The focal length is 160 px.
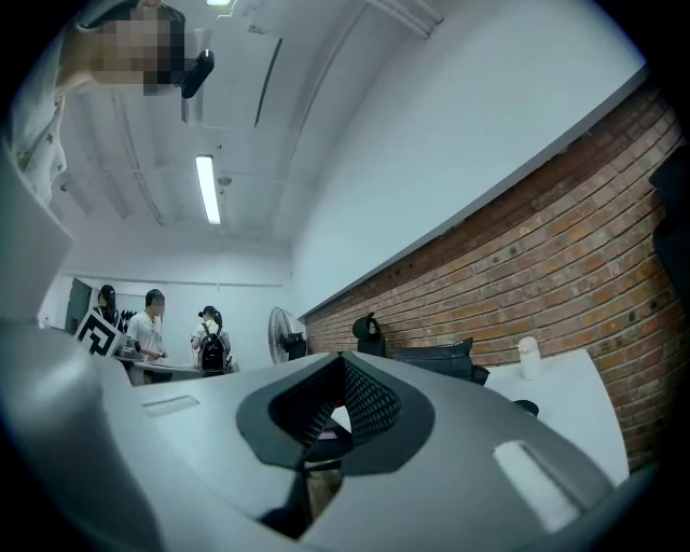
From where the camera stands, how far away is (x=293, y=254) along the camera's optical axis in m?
3.010

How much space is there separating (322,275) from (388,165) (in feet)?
4.023

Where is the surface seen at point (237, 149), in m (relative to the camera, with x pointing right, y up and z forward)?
(-1.222, 1.407, 1.382)

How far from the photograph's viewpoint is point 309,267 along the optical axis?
2.139 meters

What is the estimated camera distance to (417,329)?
88.0 centimetres

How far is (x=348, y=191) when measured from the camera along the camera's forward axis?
1302 millimetres

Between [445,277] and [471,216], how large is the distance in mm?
325

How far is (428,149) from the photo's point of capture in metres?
0.638

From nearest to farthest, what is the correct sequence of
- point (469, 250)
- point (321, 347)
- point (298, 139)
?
1. point (469, 250)
2. point (298, 139)
3. point (321, 347)

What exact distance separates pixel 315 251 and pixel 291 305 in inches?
55.18

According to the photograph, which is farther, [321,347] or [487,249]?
[321,347]

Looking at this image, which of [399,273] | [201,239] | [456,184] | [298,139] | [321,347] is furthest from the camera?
[201,239]

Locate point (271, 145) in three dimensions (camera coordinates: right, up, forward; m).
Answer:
(-0.835, 1.443, 1.461)

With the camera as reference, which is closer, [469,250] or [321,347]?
[469,250]

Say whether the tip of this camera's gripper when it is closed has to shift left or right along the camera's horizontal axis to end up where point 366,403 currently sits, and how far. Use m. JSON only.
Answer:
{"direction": "right", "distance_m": 0.019}

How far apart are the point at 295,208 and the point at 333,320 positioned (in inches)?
72.60

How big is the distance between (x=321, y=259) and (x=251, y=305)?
1.699 m

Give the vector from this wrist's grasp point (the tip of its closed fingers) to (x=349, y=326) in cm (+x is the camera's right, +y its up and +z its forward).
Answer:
(4.9, -45.8, 142.1)

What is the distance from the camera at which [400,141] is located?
0.785m

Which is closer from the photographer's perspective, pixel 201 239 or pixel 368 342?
pixel 368 342

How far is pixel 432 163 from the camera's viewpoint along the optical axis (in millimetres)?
632

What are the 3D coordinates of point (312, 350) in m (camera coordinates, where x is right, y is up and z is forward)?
(-0.543, -1.268, 2.483)

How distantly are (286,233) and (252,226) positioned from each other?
63.7 centimetres

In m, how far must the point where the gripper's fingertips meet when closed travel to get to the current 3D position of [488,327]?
0.782

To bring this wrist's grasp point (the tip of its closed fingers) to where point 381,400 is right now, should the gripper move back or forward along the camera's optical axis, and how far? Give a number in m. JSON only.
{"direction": "back", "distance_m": 0.038}

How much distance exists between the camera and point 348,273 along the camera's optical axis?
130.5cm

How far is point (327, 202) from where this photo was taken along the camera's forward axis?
1.703 m
